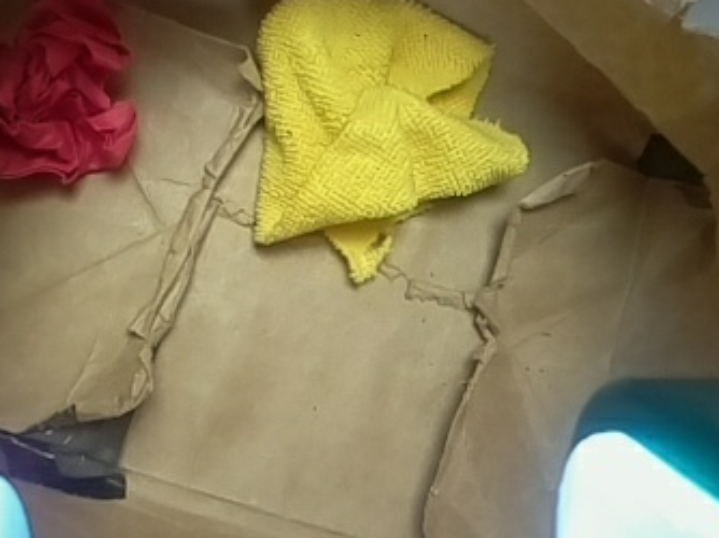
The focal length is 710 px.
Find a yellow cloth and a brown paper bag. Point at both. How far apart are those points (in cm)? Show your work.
Yellow cloth: pixel (377, 128), depth: about 23.1 cm
Brown paper bag: pixel (679, 44), depth: about 18.3 cm
Offset in the image plane: about 7.5 cm
Depth offset = 23.1 - 18.3 = 4.8 cm
Distance = sqrt(offset in the image plane^2 + depth offset^2) = sqrt(7.5^2 + 4.8^2) = 8.9 cm
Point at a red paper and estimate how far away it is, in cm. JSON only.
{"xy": [48, 89], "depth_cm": 22.2}
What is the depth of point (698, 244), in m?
0.248
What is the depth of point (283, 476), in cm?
24.3
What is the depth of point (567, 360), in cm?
25.6
